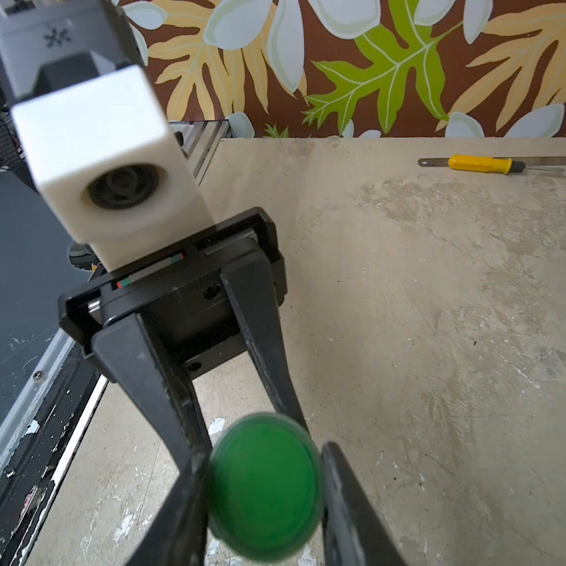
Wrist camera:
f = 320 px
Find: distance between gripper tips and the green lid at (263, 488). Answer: 0.4 in, roughly.
